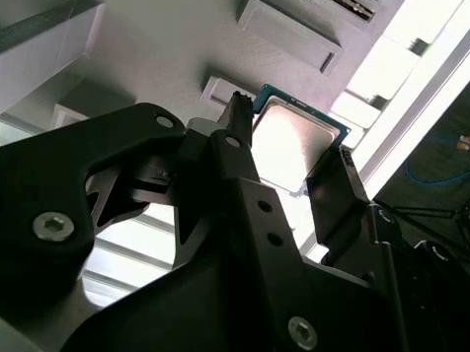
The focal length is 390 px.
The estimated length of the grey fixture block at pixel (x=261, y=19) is 6 cm.
